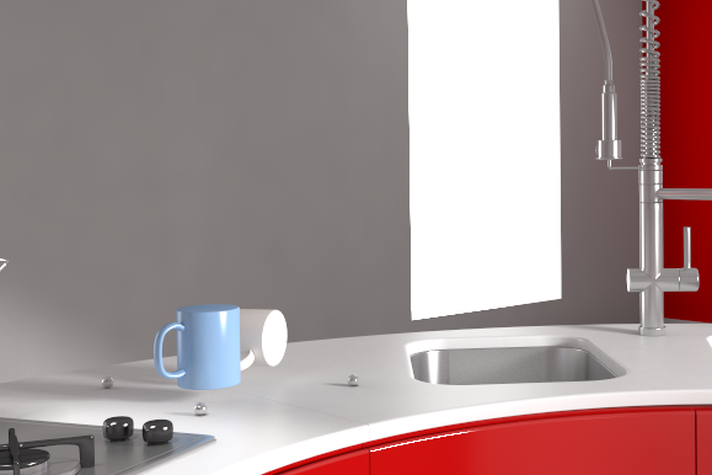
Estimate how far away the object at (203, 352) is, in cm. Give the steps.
Opposite edges: (154, 346), (239, 346)
Real size ≈ 11.1 cm
Size in the image = 239 − 154 = 85 px
Focal length ≈ 1090 px
Depth = focal length × real size / size in the image = 1090 × 11.1 / 85 = 142.3 cm
